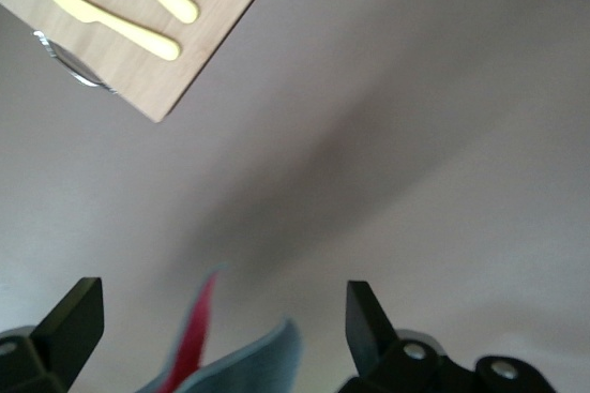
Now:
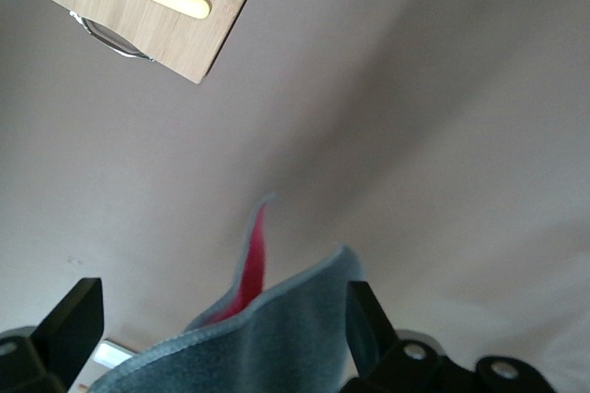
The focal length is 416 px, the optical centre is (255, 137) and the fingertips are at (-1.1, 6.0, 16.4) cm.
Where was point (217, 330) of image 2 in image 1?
out of view
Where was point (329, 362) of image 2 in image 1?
out of view
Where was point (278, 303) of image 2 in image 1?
[211, 382]
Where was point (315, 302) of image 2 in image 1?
[247, 381]
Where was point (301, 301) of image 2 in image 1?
[234, 380]
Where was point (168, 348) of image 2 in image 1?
out of view
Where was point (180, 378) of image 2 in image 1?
out of view
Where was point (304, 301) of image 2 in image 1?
[237, 380]
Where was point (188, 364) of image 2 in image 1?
out of view
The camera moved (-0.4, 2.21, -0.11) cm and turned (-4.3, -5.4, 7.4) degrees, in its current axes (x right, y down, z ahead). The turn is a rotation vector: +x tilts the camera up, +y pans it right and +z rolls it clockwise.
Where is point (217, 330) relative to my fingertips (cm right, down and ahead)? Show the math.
Same point in image 1: out of view, so can't triangulate
Depth ≈ 16.3 cm
Right of the camera = (x − centre x) × depth / focal length = (217 − 255) × 16.3 / 416 = -1.5 cm
Down from the camera = (y − centre y) × depth / focal length = (330 − 137) × 16.3 / 416 = 7.6 cm
From the fingertips = (right, down, depth) − fingertips = (-1.5, 7.6, 16.3) − (-1.1, 6.0, 16.4) = (-0.4, 1.6, -0.1) cm
Would the fingertips close on that exact spot? maybe
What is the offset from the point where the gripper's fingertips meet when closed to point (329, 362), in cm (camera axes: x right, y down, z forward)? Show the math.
Same point in image 1: out of view, so can't triangulate
Depth ≈ 20.0 cm
Right of the camera = (x − centre x) × depth / focal length = (329 − 255) × 20.0 / 416 = 3.6 cm
Down from the camera = (y − centre y) × depth / focal length = (362 − 137) × 20.0 / 416 = 10.8 cm
From the fingertips = (right, down, depth) − fingertips = (3.6, 10.8, 20.0) − (-1.1, 6.0, 16.4) = (4.7, 4.8, 3.6) cm
Would the fingertips close on that exact spot? no
